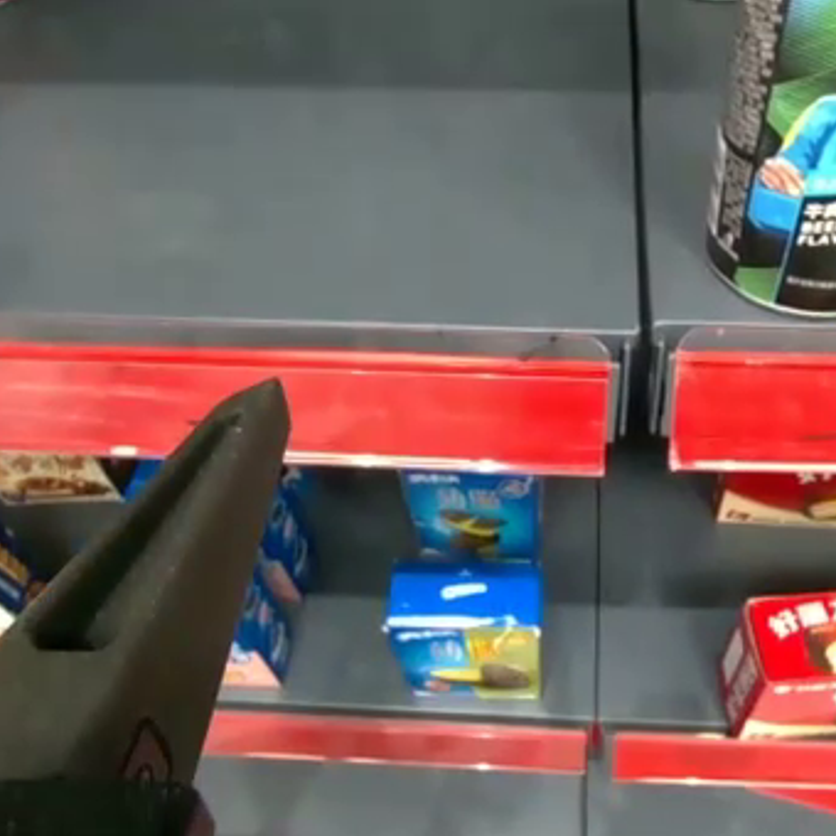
[INFO] the colourful package at x=463, y=623 width, estimated: 4 inches
[INFO] the colourful package at x=463, y=623 depth from viewpoint: 20 inches
[INFO] distance camera to the red shelf lip at x=780, y=411: 11 inches
